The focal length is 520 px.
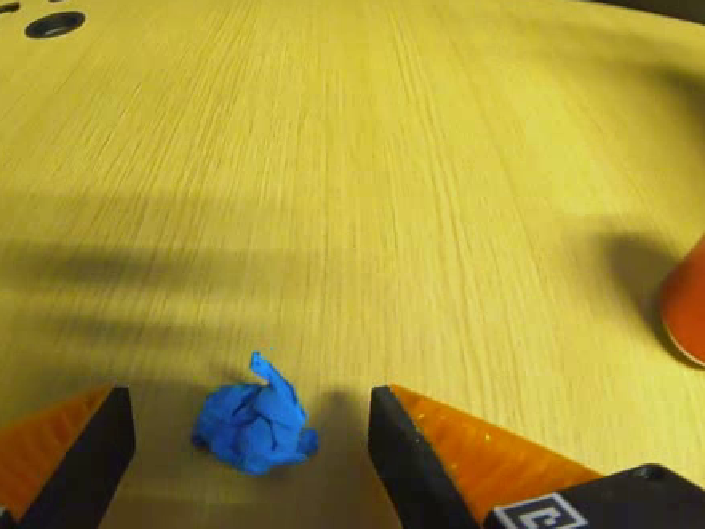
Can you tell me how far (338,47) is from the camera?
0.323 m

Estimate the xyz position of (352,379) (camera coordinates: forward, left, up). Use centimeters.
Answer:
(18.5, -0.1, -4.8)

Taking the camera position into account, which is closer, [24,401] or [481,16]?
[24,401]

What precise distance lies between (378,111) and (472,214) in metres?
0.094

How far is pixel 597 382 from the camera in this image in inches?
7.63

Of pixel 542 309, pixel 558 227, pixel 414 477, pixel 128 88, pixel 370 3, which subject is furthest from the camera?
pixel 370 3

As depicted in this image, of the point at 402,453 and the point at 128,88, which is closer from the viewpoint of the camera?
the point at 402,453

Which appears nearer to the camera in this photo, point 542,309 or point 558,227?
point 542,309

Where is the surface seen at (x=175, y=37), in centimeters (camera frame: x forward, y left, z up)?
(31.2, 12.2, 18.1)

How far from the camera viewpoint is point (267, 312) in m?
0.196

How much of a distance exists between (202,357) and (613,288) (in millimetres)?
185

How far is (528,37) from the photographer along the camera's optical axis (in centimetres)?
36.6

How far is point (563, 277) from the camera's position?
22.5 cm

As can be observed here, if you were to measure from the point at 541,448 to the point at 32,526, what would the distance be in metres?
0.119

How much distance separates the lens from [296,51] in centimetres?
31.4

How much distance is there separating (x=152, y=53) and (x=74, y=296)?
0.211m

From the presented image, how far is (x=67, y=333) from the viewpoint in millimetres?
175

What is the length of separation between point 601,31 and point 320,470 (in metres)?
0.462

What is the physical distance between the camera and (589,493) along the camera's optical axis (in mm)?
90

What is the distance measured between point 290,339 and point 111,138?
0.522ft

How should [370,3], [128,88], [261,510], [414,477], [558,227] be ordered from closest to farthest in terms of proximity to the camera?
[414,477]
[261,510]
[558,227]
[128,88]
[370,3]

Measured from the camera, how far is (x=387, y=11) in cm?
36.6

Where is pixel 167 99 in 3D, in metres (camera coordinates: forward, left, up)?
(0.267, 0.106, 0.107)
